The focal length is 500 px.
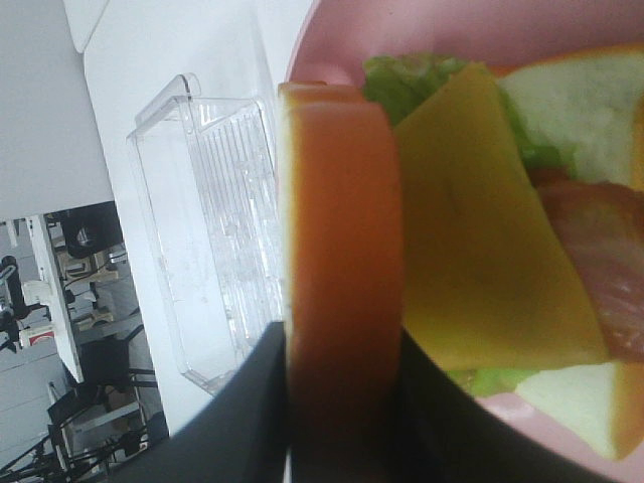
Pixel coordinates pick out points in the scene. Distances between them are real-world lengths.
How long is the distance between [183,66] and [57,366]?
3.949 m

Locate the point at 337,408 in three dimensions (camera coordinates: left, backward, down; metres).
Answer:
(-0.003, -0.089, 0.032)

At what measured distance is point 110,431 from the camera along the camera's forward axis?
14.750 feet

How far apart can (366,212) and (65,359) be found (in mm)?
2379

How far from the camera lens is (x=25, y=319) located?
2.306m

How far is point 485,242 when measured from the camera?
0.447ft

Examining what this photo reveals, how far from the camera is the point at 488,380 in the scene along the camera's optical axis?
0.161 metres

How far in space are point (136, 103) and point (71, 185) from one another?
241mm

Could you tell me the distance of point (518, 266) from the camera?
129 mm

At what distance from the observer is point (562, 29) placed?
0.454 feet

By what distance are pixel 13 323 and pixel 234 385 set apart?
2405 mm

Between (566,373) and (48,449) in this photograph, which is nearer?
(566,373)

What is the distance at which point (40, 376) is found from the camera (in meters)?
3.620

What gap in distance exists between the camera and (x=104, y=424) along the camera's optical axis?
14.722 feet

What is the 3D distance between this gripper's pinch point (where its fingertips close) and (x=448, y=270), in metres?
0.048

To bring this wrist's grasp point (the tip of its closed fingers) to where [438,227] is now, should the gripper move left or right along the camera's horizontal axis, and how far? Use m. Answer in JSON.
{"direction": "right", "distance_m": 0.034}

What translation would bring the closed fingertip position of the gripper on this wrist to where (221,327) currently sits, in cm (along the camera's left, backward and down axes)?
(8.4, -29.7, 5.5)

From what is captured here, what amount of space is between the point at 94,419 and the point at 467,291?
506.0cm

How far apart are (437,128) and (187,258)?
32.4 cm

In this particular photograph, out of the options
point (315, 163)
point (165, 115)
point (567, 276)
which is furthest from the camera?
point (165, 115)

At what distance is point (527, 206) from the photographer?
0.126 metres

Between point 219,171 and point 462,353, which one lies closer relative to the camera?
point 462,353

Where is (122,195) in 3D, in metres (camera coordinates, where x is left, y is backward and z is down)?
(0.256, -0.646, -0.035)

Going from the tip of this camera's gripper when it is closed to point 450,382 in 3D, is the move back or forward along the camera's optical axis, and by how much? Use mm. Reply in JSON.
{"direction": "back", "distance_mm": 34}

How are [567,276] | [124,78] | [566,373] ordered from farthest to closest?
[124,78], [566,373], [567,276]

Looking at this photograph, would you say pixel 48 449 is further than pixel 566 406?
Yes

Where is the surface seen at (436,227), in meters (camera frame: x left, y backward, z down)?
(-0.033, -0.148, 0.001)
